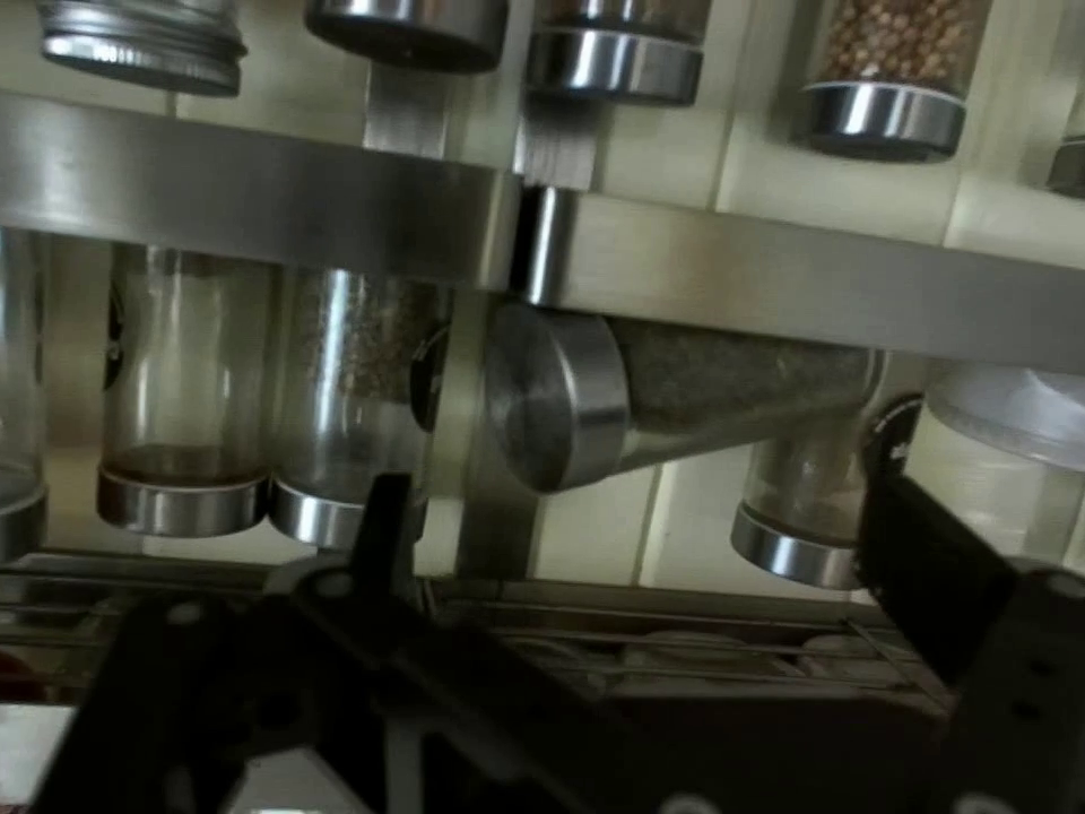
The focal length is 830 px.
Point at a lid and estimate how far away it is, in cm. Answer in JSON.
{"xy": [557, 397], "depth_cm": 18.0}
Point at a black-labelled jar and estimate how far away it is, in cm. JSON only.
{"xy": [185, 470], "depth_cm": 21.0}
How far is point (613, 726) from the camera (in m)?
0.079
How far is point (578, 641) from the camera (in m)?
0.259
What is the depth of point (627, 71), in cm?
19.8
